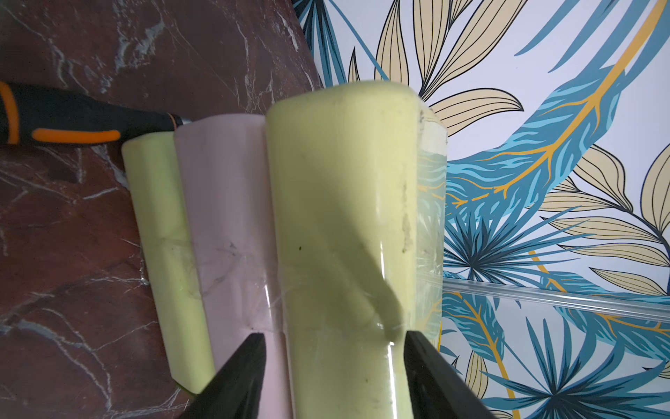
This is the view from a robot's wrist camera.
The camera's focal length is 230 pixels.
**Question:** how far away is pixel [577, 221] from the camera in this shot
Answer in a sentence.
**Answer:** Seen from the camera, pixel [577, 221] lies at a depth of 0.536 m.

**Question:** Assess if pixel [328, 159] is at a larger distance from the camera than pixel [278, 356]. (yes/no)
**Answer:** No.

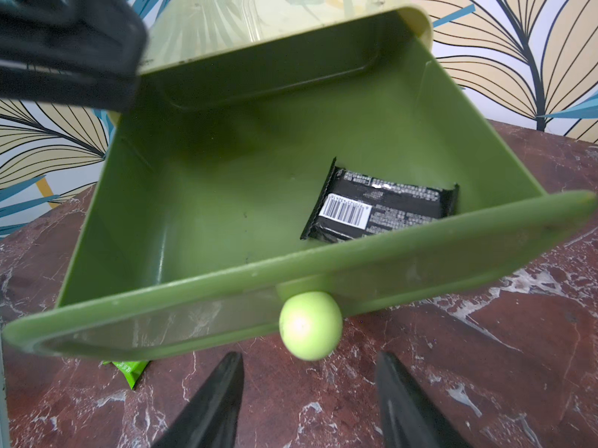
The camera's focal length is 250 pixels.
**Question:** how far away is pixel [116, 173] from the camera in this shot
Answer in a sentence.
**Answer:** Seen from the camera, pixel [116, 173] lies at a depth of 0.145 m.

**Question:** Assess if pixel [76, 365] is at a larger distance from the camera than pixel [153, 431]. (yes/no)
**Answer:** Yes.

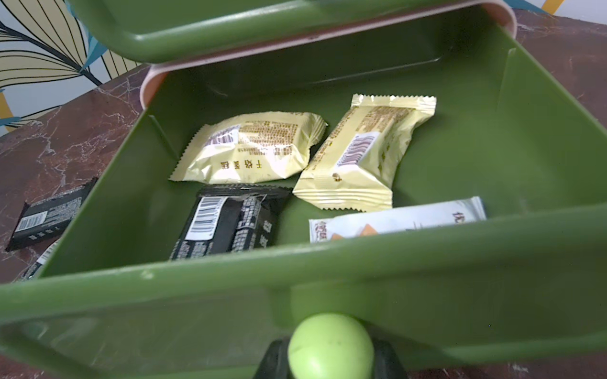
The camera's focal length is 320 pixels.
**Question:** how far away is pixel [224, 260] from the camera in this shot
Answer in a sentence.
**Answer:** Seen from the camera, pixel [224, 260] lies at a depth of 0.082 m.

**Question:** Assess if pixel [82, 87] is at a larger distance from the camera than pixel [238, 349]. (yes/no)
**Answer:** Yes.

